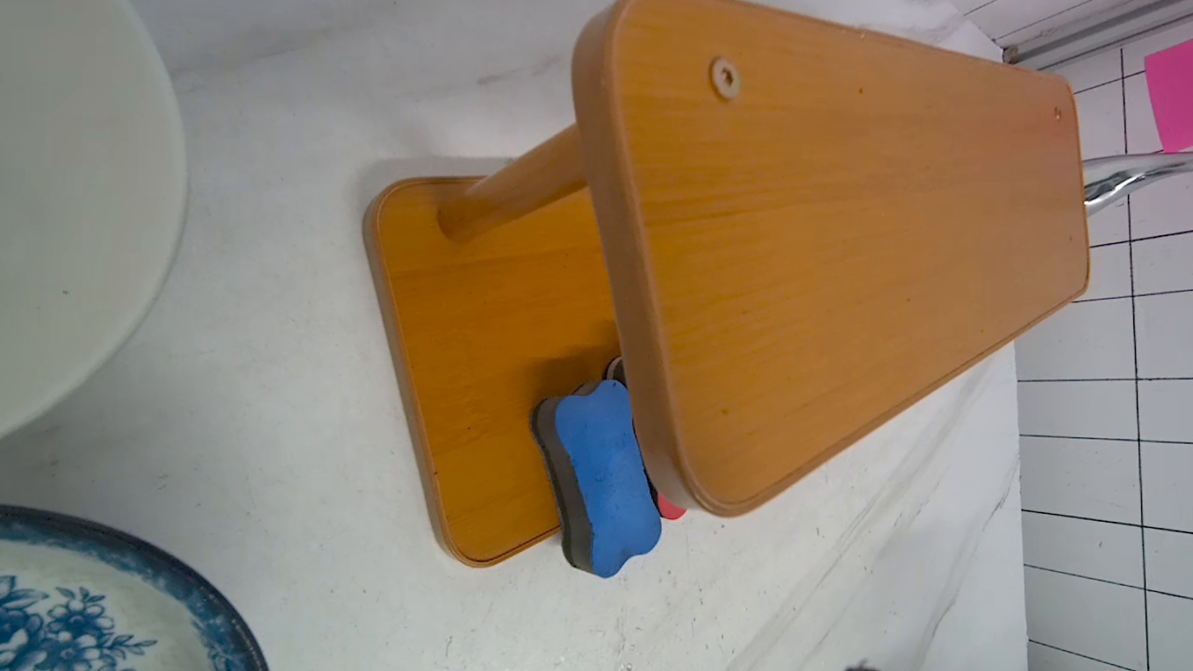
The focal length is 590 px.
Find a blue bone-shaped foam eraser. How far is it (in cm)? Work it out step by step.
Position in the image: (584, 426)
Opposite edges: (575, 393), (620, 567)
Apparent size = √((620 − 575)² + (567 − 393)²) = 180 px
Actual size ≈ 6.9 cm
Depth = focal length × actual size ÷ apparent size = 590 × 6.9 ÷ 180 = 22.6 cm
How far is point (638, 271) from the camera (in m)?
0.106
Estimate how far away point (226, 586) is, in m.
0.179
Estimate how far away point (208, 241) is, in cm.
17.8
